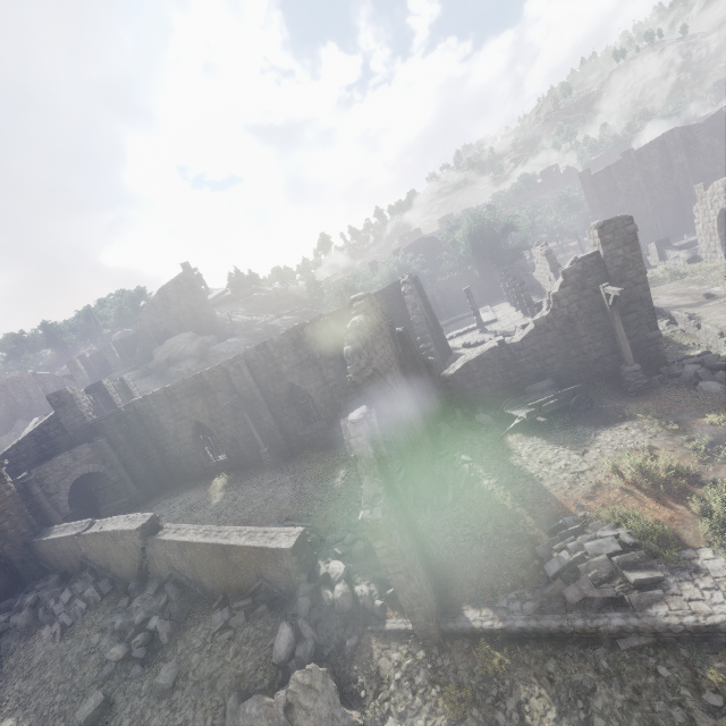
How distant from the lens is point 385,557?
8.76m

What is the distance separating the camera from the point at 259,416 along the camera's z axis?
21.8m

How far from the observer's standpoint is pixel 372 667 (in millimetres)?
9195

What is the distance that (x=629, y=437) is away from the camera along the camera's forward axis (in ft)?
41.1

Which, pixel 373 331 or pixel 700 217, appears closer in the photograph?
pixel 373 331

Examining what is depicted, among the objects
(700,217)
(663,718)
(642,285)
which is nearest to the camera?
(663,718)

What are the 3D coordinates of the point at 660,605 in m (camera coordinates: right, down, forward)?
(6.33, 5.14, 7.71)

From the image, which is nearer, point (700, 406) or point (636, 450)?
point (636, 450)

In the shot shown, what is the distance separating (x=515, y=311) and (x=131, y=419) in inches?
1239

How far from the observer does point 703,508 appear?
9.06 metres

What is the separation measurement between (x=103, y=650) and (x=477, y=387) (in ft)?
60.1

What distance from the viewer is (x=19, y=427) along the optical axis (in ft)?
153

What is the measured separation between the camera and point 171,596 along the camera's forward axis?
1325cm

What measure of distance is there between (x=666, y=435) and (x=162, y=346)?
55532mm

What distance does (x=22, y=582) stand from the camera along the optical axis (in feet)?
58.7

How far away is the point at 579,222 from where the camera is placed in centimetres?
6391

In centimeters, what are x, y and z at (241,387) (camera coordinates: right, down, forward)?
(-722, 144, 2150)

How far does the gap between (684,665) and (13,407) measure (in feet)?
220

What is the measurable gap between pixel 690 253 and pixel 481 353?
87.5 feet

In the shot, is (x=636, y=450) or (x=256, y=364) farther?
(x=256, y=364)

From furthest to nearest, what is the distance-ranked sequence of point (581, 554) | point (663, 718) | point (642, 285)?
point (642, 285), point (581, 554), point (663, 718)

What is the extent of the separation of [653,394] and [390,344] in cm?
1079

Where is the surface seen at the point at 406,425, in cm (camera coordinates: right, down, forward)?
(151, 217, 1254)
